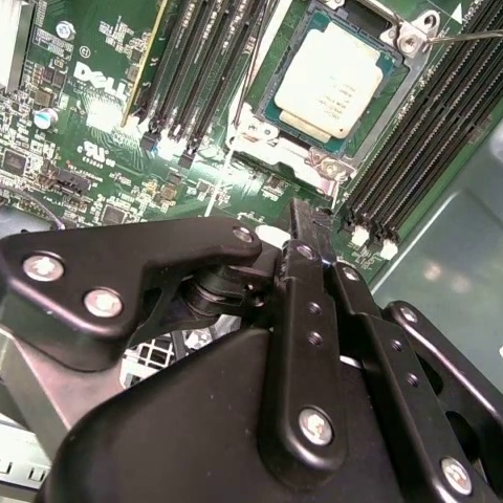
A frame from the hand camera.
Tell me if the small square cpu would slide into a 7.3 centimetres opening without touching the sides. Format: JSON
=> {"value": true}
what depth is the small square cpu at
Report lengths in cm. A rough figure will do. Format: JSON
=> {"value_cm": 20}
